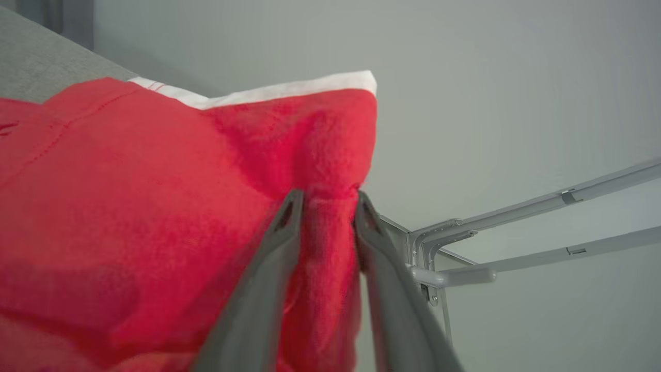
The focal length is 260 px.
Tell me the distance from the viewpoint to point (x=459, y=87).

46.8 cm

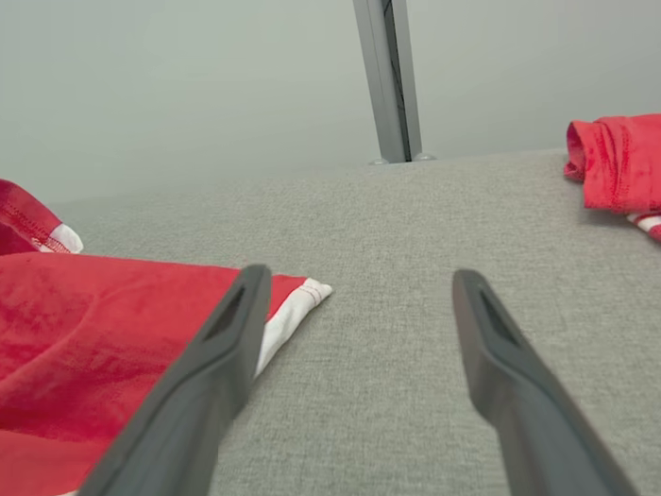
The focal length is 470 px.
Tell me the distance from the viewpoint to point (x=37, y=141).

86.1 cm

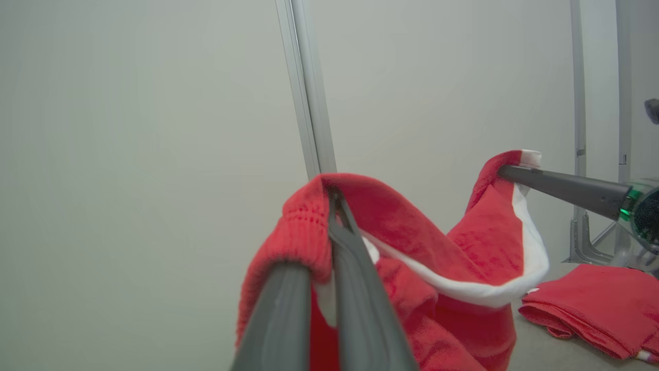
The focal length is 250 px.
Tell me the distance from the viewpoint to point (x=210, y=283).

47.3 cm

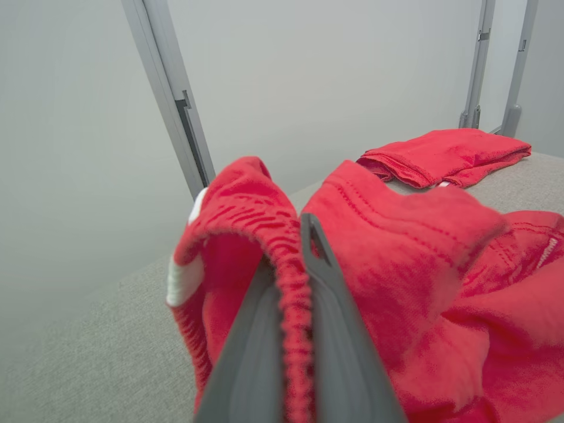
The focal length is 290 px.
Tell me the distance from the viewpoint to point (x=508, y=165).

40.5 cm

